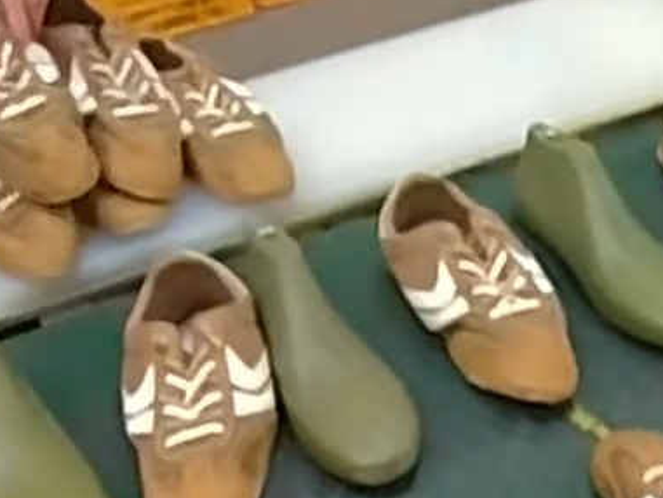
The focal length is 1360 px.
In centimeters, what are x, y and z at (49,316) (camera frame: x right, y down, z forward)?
(-24.2, 5.8, 117.4)

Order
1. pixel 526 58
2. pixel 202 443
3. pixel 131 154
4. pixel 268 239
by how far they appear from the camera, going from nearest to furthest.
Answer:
pixel 202 443
pixel 268 239
pixel 131 154
pixel 526 58

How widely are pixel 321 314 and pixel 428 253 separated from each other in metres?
0.126

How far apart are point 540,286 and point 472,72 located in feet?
1.393

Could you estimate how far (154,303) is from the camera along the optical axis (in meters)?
1.090

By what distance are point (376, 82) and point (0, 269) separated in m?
0.479

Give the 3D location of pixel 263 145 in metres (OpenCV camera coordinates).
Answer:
(-0.060, -0.092, 1.222)

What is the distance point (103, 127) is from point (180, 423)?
329 millimetres

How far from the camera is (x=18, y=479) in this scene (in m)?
0.940

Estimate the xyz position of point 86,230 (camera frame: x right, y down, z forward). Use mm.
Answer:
(-210, -15, 1173)

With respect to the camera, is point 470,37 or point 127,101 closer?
point 127,101

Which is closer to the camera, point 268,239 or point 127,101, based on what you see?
point 268,239

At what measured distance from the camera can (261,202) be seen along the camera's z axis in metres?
1.212

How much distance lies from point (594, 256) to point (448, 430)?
0.200 metres

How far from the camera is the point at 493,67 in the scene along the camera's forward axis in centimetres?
145.3

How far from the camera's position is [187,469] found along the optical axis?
0.948 meters

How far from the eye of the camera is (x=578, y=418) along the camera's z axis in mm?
1013

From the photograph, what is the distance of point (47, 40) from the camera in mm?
1225

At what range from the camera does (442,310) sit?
1.087 m

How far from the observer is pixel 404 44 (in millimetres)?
1539

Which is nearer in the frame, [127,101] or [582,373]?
[582,373]

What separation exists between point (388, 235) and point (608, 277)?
7.28 inches

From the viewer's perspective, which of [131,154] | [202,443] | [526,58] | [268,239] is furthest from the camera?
[526,58]
